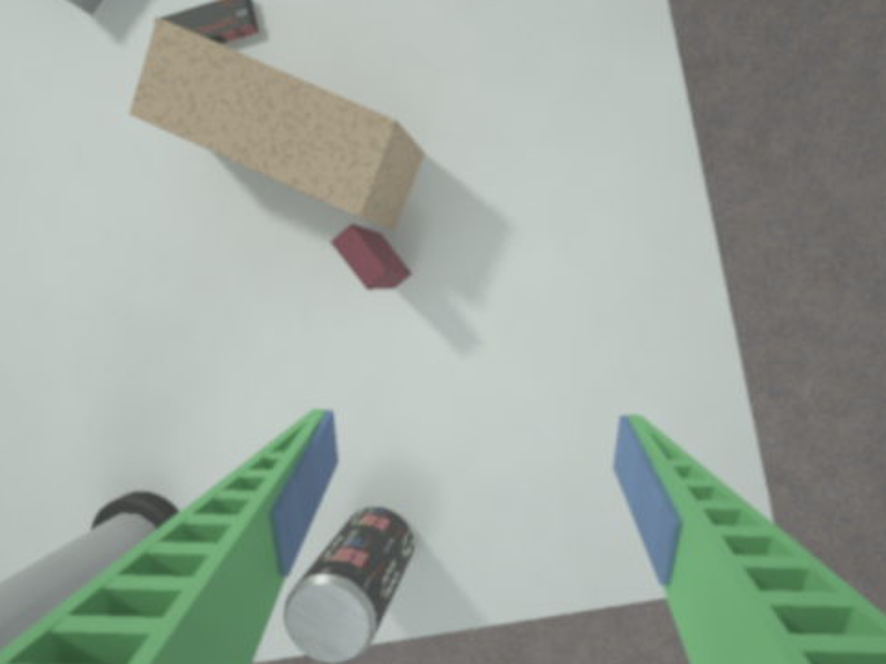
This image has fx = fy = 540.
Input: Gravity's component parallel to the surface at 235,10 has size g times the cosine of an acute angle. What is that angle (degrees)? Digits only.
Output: 89
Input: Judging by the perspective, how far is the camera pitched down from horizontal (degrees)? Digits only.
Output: 79
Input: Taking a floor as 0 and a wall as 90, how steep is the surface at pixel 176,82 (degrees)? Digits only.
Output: 0
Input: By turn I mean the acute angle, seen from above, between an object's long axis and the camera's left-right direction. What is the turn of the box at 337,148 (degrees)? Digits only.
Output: 23
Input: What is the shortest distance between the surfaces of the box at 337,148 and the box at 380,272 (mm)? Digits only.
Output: 6
